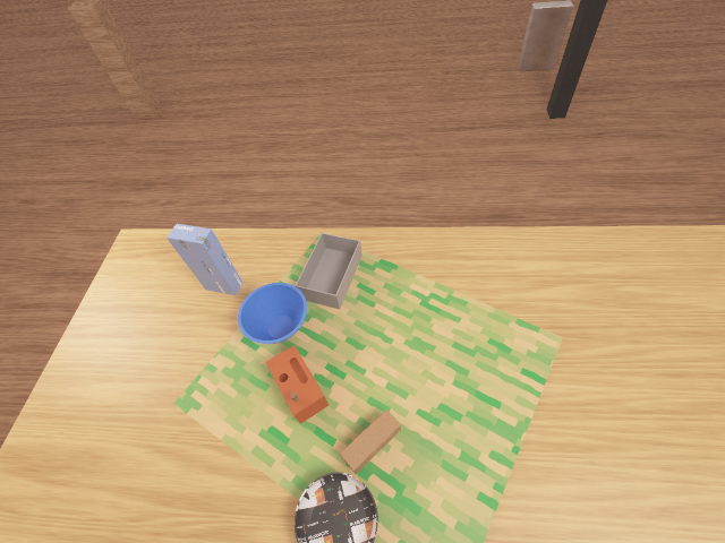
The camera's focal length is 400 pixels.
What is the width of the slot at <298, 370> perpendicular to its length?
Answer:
approximately 1.1 cm
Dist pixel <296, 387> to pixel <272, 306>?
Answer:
approximately 15.8 cm
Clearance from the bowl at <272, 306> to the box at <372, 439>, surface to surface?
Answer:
approximately 16.8 cm
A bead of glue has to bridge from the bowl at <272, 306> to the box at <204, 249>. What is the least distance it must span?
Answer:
approximately 5.8 cm
